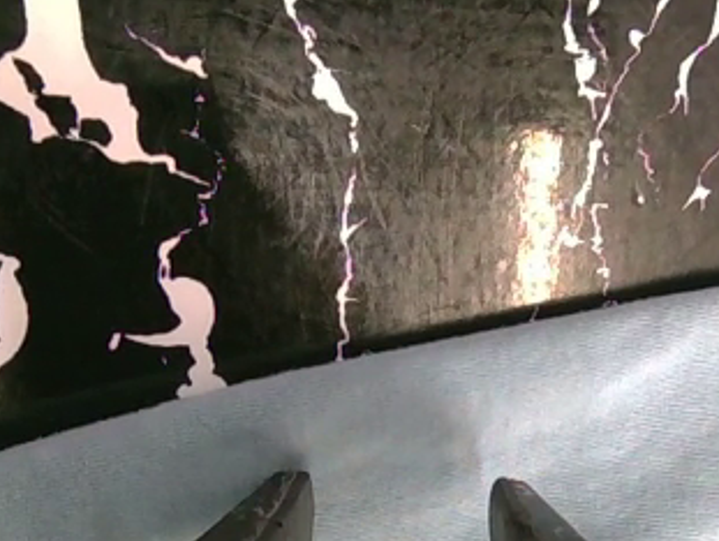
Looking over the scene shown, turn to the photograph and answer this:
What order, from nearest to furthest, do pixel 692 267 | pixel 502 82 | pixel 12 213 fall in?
pixel 12 213 < pixel 502 82 < pixel 692 267

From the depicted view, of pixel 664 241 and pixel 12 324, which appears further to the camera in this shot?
pixel 664 241

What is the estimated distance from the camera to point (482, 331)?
15.6 centimetres

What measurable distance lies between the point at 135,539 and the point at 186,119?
0.212ft

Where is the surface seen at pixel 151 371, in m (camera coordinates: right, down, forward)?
(-0.032, 0.016, 0.138)

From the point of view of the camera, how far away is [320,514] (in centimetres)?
15.2

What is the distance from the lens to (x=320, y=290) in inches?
5.68

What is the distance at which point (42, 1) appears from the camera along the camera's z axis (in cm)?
12.3

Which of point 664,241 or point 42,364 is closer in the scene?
point 42,364

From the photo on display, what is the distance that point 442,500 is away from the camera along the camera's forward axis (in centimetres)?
16.0

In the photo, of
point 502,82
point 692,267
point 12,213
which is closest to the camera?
point 12,213

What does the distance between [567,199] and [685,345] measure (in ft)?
0.130

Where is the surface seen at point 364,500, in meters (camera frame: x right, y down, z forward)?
(0.001, 0.040, 0.154)

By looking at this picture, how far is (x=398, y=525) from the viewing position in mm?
158

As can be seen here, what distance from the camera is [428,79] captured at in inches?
5.63

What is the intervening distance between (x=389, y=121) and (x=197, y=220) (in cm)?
3.3

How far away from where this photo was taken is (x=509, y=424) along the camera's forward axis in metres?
0.160

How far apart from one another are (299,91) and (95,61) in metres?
0.028

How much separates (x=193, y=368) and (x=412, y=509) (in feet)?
0.158

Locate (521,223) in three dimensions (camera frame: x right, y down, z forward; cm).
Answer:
(2.8, -0.8, 15.4)

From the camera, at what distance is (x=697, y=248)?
0.167 m

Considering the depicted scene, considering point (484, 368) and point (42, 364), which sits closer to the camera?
point (42, 364)
